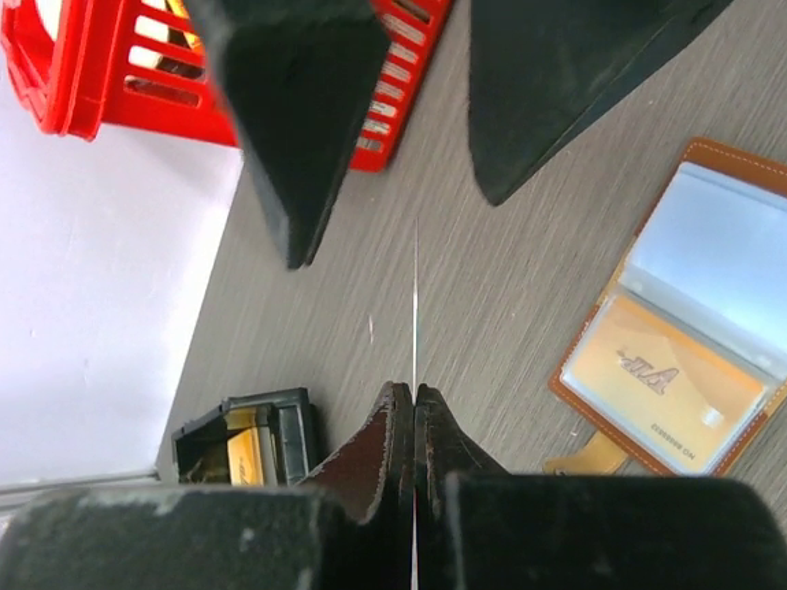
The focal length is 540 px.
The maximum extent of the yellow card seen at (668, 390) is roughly 9 cm.
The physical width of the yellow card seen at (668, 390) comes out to 6 cm.
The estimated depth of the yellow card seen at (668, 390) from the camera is 27 cm.
